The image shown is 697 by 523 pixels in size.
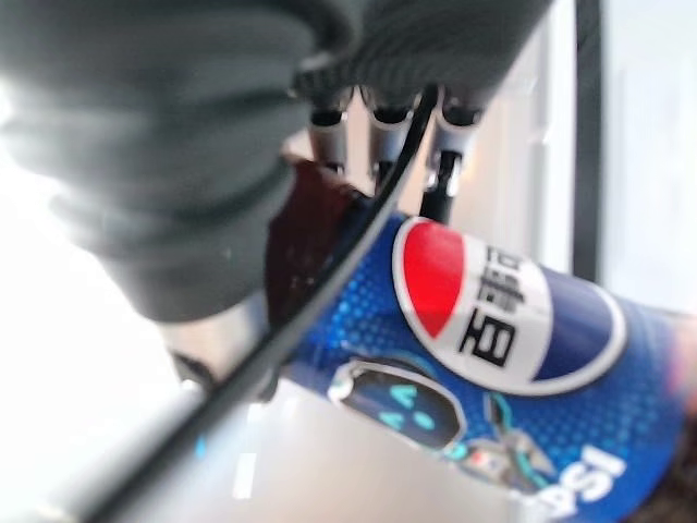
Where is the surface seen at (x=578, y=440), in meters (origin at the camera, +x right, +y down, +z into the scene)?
(0.051, 0.034, 0.071)

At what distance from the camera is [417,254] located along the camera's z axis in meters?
0.086

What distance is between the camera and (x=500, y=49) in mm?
66

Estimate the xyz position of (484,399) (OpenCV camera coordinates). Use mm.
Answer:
(33, 27, 76)

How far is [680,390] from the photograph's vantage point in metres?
0.070

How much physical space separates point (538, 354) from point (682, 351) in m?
0.032

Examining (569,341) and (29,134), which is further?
(569,341)

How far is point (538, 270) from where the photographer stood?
0.088 metres

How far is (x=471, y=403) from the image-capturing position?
7.7 centimetres

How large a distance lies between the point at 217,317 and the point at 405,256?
47mm

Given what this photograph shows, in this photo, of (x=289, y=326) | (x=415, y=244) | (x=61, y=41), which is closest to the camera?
(x=61, y=41)

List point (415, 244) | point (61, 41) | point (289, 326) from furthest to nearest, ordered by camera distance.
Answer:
1. point (415, 244)
2. point (289, 326)
3. point (61, 41)

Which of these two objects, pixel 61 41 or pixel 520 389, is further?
pixel 520 389

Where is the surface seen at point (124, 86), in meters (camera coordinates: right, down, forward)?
(-0.023, -0.021, 0.038)

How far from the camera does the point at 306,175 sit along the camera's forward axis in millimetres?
96

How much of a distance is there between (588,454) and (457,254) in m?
0.050

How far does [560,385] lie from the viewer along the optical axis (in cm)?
7.3

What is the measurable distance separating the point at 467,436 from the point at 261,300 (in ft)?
0.184

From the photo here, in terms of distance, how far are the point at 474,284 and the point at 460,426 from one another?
3.3 cm

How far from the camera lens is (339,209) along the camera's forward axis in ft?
0.298

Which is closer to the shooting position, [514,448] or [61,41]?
[61,41]

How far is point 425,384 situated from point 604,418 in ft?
0.118

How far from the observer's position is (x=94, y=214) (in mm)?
50
